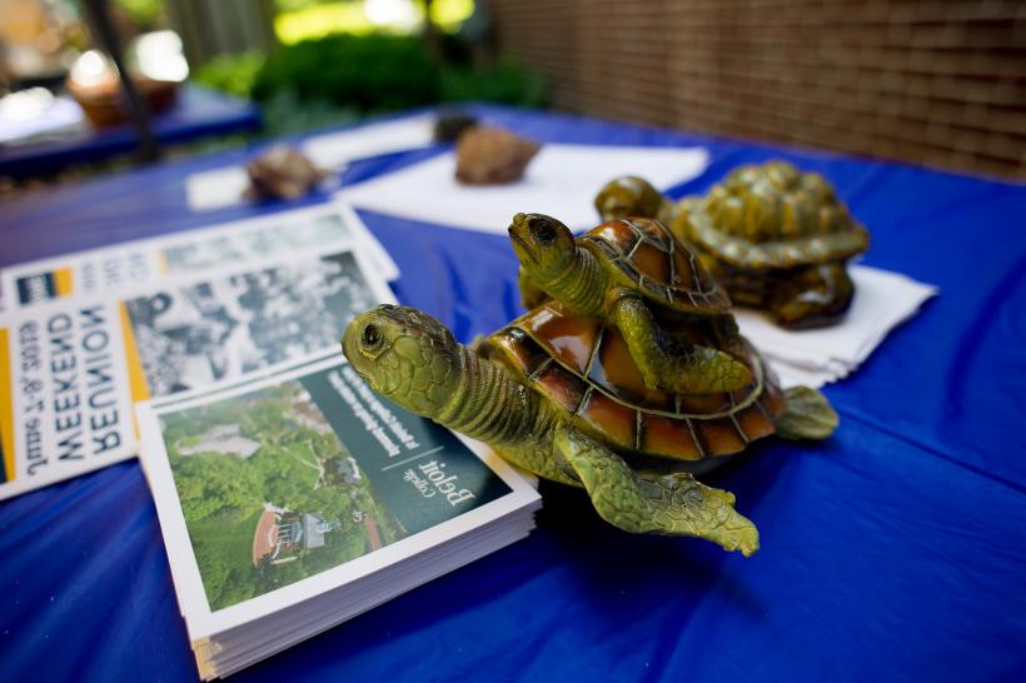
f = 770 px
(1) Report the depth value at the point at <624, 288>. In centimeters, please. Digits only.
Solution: 28.9
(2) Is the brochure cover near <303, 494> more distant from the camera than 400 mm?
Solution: No.
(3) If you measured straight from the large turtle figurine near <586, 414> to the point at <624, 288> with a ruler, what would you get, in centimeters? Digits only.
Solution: 5.0
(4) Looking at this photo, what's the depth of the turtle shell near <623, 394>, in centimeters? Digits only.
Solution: 29.9
